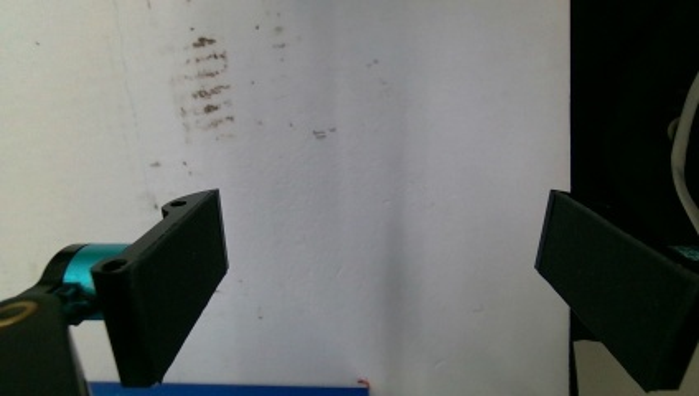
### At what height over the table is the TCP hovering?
The tips are 0.14 m up.

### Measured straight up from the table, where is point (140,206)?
Its height is 0.00 m.

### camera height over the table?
It's 0.25 m up.

